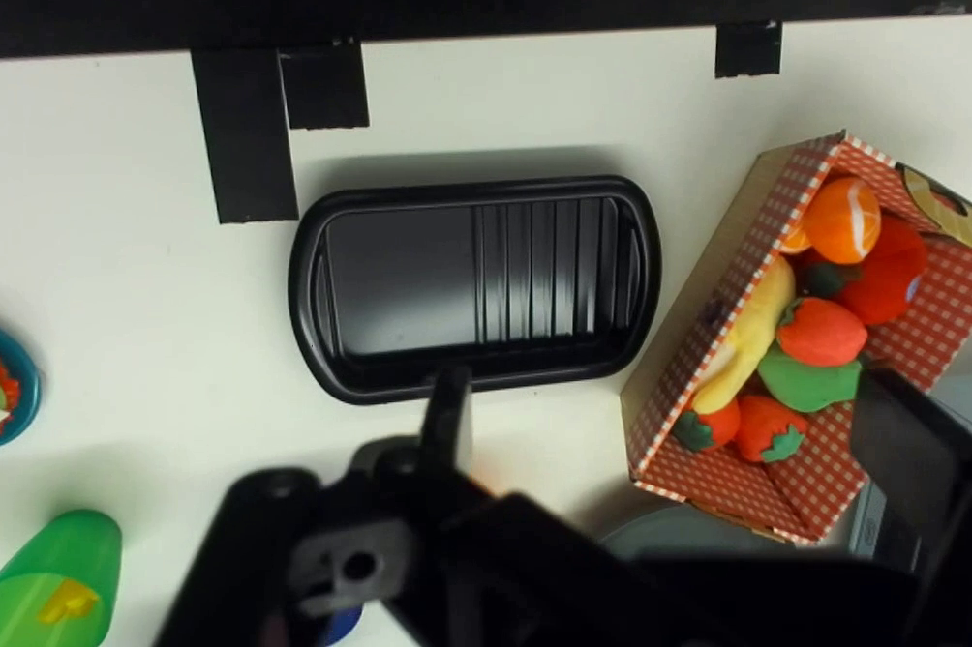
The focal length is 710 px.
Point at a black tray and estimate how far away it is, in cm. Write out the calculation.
Position in the image: (470, 279)
Opposite edges: (288, 301), (661, 280)
Apparent size = √((661 - 288)² + (301 - 280)²) = 374 px
Actual size ≈ 25.8 cm
Depth = focal length × actual size / apparent size = 710 × 25.8 / 374 = 49.0 cm
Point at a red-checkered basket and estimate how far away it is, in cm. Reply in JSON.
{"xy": [956, 303], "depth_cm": 50.8}
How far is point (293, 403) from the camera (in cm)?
51.9
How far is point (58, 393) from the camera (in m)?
0.48
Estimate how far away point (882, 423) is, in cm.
14.6
